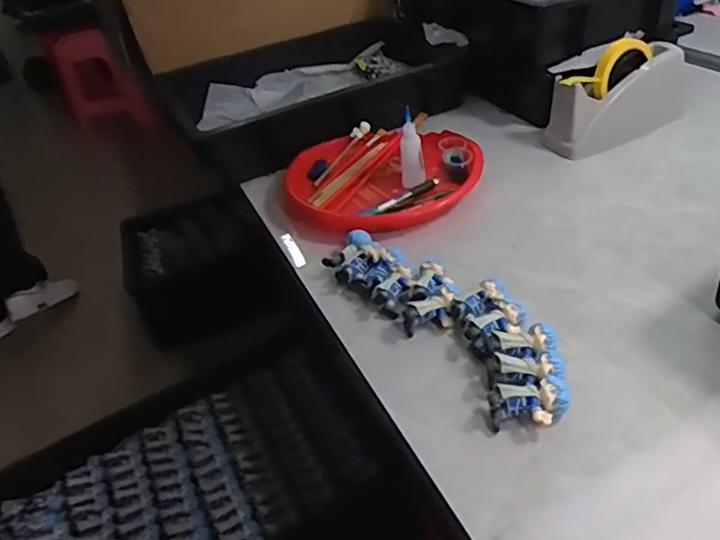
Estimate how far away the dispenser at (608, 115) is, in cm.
80.5
